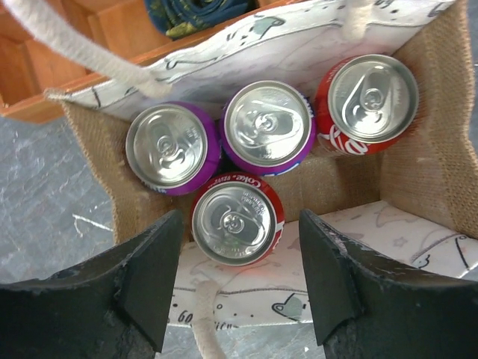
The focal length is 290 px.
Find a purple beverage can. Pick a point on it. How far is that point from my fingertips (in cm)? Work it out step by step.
Where the fingertips would meet: pixel (238, 216), depth ≈ 14.9 cm
Purple beverage can: pixel (173, 147), depth ≈ 18.7 cm
Ahead = object depth - fingertip depth = 18.7 - 14.9 = 3.8 cm
Right of the fingertips ≈ -4.2 cm
Down from the fingertips ≈ -3.9 cm
Straight-line distance = sqrt(ahead^2 + right^2 + down^2) = sqrt(3.8^2 + (-4.2)^2 + (-3.9)^2) = 6.9 cm
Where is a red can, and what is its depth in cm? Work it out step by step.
Location: (366, 104)
Edge pixels: (315, 109), (417, 100)
Size in the image = sqrt((417 - 315)^2 + (109 - 100)^2) = 102 px
True size ≈ 6.0 cm
Depth = focal length * true size / size in the image = 290 * 6.0 / 102 = 17.1 cm
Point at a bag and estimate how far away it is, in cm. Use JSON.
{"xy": [426, 176], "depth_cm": 17.9}
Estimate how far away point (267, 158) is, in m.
0.186
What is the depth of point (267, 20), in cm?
14.6
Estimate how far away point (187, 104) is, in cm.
19.2
